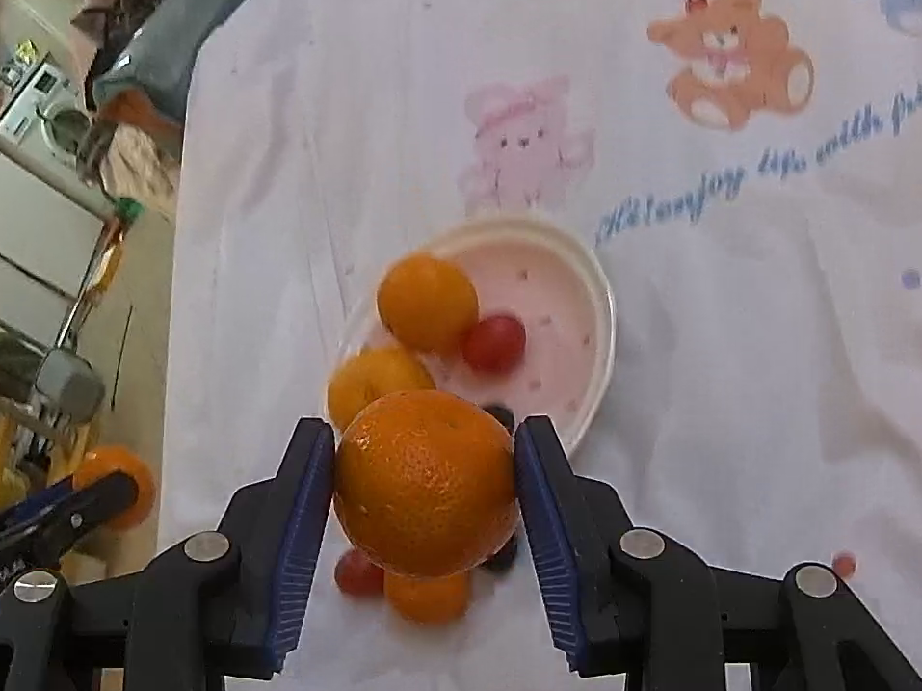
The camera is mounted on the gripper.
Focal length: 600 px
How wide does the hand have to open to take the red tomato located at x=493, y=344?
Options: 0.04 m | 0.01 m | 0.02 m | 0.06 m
0.04 m
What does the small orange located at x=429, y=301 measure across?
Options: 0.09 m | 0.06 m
0.06 m
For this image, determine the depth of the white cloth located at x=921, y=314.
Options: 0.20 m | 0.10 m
0.20 m
